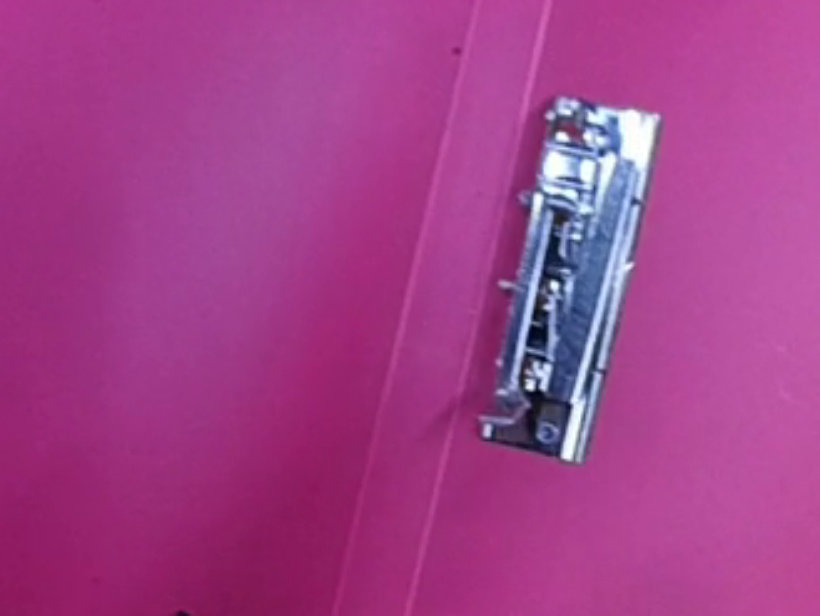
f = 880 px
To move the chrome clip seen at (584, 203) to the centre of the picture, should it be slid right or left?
left
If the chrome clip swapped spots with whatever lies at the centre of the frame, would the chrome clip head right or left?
left
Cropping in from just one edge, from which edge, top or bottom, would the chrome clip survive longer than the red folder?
top
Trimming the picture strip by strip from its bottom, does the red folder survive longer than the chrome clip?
yes
